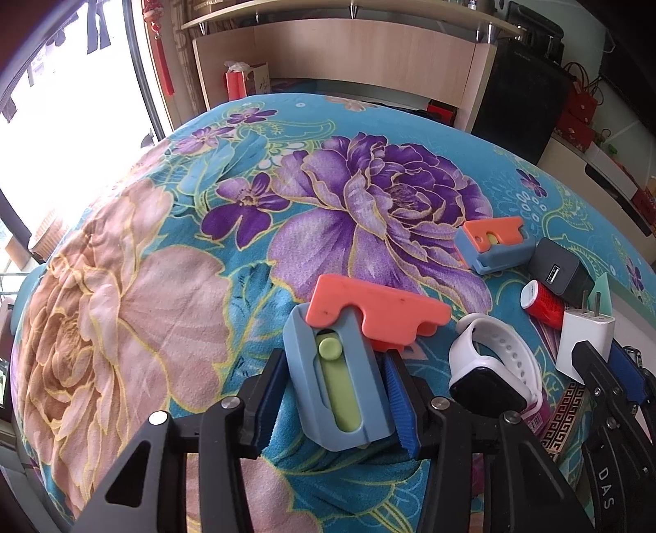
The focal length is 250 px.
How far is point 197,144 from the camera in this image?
0.738ft

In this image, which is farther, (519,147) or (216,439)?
(519,147)

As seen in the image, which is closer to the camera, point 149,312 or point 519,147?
point 149,312

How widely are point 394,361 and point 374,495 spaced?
6.7 cm

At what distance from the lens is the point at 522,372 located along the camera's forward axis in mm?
106

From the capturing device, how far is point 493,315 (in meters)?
0.137

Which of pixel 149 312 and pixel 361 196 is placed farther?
pixel 361 196

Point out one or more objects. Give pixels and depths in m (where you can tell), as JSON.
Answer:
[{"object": "charger", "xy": [579, 326]}, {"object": "toy knife", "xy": [340, 377], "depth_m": 0.099}]

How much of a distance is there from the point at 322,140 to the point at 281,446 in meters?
0.259

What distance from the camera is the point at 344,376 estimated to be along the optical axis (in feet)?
0.328

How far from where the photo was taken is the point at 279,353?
0.109m

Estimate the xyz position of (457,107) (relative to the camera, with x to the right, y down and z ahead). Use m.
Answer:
(0.637, -0.932, 0.920)

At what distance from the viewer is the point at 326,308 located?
0.365 ft

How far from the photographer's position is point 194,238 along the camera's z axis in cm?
15.6

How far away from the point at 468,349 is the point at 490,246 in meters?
0.079

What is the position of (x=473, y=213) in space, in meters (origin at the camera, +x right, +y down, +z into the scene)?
(0.119, -0.064, 0.183)

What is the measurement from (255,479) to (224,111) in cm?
42.4

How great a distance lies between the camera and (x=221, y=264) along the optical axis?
0.484 feet
